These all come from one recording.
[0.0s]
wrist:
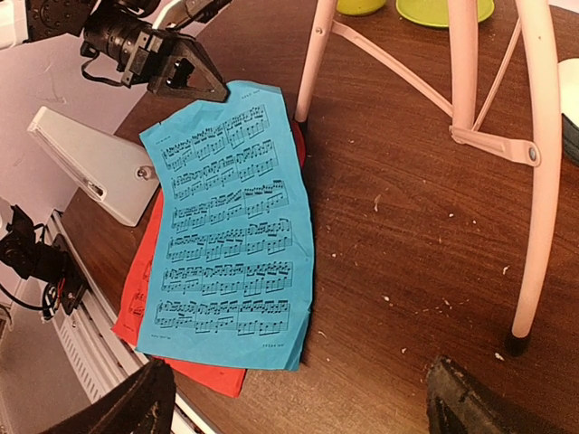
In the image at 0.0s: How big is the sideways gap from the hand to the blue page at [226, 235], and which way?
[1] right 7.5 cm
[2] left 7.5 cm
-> 2
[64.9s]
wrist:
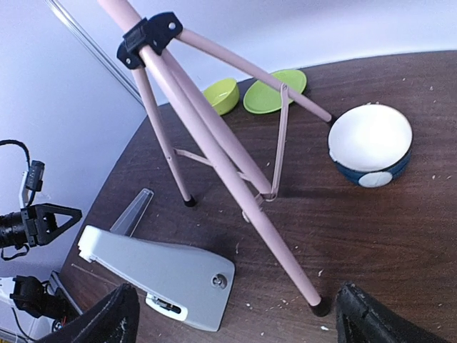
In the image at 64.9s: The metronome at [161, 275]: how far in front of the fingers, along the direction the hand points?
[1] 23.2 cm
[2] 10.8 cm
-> 2
